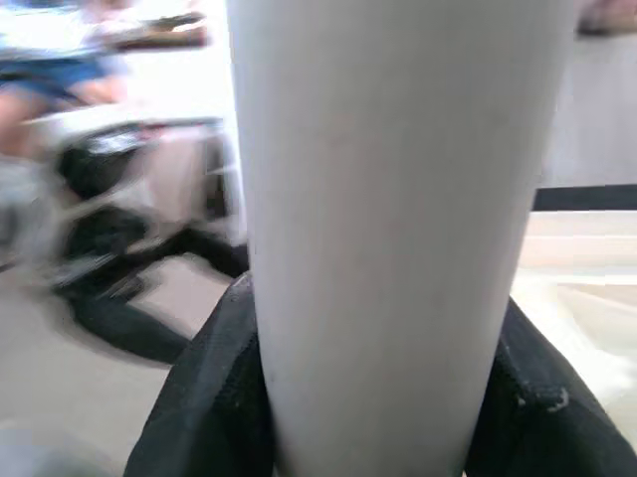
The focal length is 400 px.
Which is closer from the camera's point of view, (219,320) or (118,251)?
(219,320)

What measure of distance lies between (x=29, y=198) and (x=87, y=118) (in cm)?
4.6

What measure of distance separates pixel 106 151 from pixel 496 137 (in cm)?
18.9

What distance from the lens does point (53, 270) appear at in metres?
0.194

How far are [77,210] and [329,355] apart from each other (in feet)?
0.609

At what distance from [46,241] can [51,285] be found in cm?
2.1

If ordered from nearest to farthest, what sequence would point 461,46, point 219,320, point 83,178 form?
1. point 461,46
2. point 219,320
3. point 83,178

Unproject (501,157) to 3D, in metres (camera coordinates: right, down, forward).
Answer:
(0.022, -0.009, 0.048)

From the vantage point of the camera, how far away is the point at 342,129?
45 millimetres

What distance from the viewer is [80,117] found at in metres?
0.188

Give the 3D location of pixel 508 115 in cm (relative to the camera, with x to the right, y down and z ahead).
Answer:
(2.2, -1.4, 4.6)

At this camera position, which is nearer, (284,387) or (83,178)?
(284,387)

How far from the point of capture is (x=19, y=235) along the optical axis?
202 millimetres

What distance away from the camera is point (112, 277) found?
0.674ft

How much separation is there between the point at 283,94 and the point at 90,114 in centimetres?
18.6

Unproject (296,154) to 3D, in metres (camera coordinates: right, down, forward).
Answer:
(-0.003, -0.010, 0.048)

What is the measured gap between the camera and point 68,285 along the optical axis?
19.5 cm

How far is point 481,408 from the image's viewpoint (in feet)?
0.198

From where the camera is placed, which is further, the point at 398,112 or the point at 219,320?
the point at 219,320

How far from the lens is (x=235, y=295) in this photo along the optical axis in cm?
7.1

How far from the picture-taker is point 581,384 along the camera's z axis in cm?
5.8

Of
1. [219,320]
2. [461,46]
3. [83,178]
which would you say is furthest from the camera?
[83,178]

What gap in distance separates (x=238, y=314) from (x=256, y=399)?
0.014m
